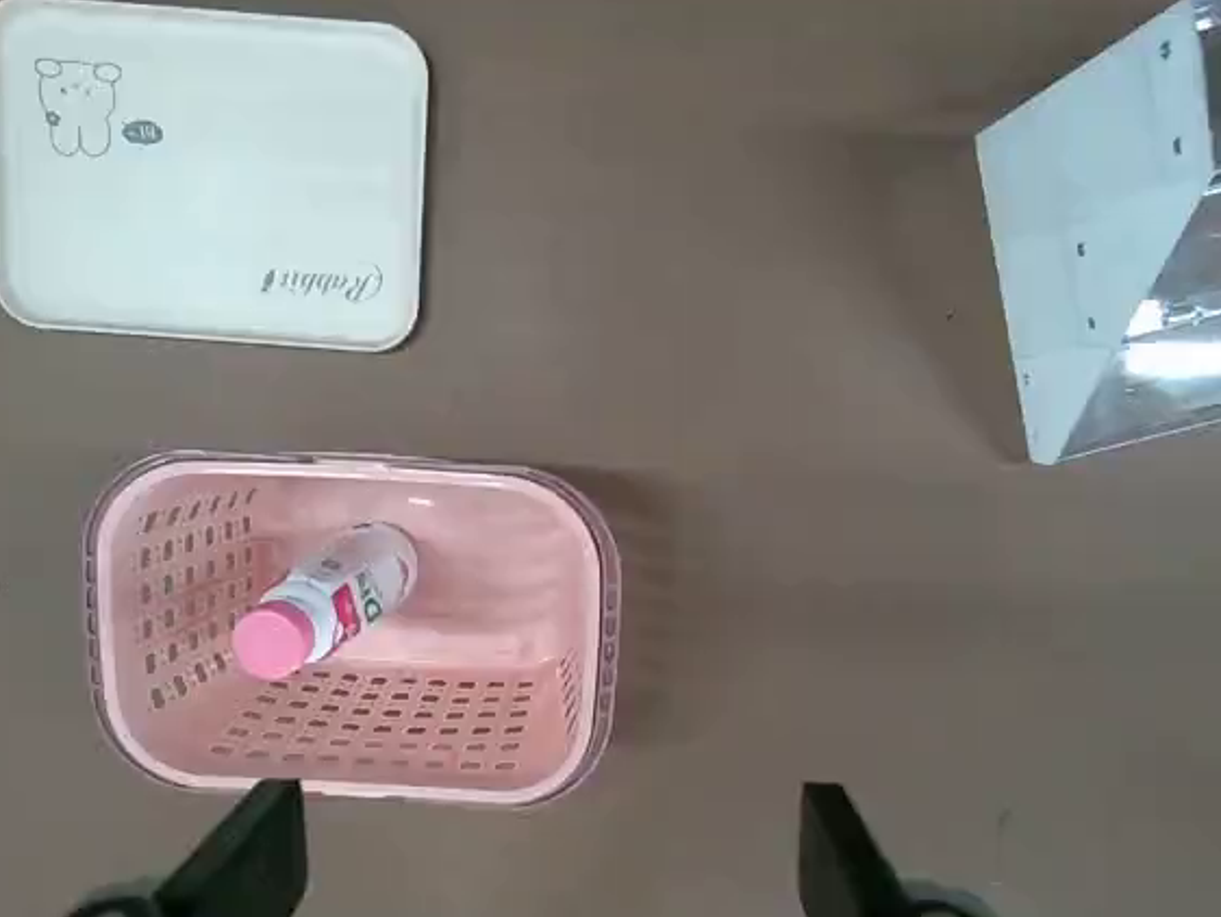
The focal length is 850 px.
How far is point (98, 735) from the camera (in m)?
0.67
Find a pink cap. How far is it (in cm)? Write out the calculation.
Location: (274, 639)
Endpoints: (233, 639), (313, 639)
Apparent size = 313 - 233 = 80 px
Physical size ≈ 4.0 cm
Depth = focal length × physical size / apparent size = 850 × 4.0 / 80 = 42.5 cm
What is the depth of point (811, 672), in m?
0.65
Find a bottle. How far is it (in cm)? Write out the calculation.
Location: (361, 579)
Endpoints: (300, 566), (349, 638)
Apparent size = √((349 - 300)² + (638 - 566)²) = 87 px
Physical size ≈ 5.1 cm
Depth = focal length × physical size / apparent size = 850 × 5.1 / 87 = 49.8 cm
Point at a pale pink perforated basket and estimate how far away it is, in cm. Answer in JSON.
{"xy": [476, 694], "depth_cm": 61.5}
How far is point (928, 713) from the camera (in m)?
0.66
